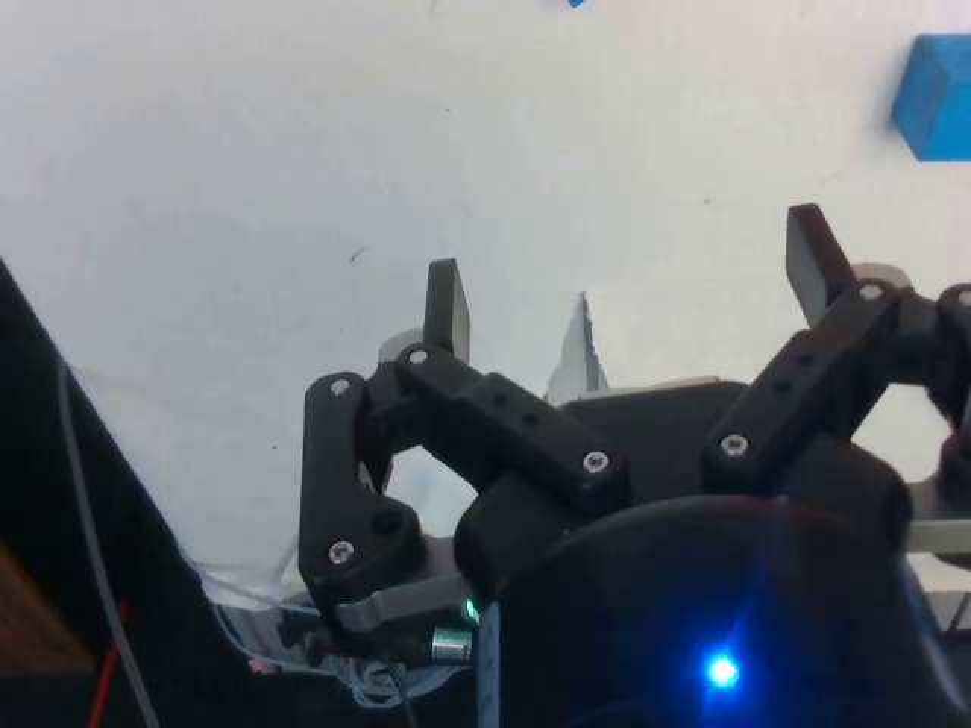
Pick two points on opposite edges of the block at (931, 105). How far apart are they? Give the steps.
Physical size ≈ 6.5 cm
Edges: (931, 35), (931, 160)
Apparent size = 160 - 35 = 125 px
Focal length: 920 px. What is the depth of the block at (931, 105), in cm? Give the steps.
Distance = focal length * physical size / apparent size = 920 * 6.5 / 125 = 47.8 cm
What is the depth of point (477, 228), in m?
0.58
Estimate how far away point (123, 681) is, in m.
1.09
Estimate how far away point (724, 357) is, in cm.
66.9
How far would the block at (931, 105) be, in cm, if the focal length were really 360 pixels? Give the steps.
Distance = focal length * physical size / apparent size = 360 * 6.5 / 125 = 18.7 cm
